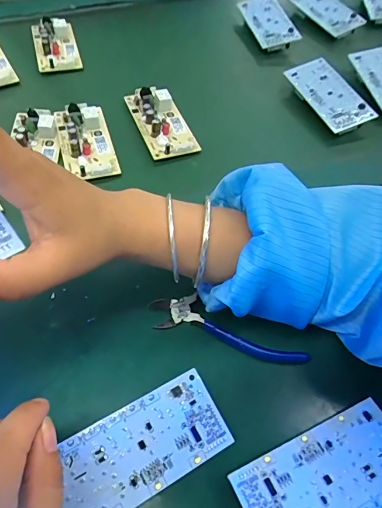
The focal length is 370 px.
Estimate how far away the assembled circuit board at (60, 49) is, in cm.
49.9
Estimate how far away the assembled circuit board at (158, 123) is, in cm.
42.1
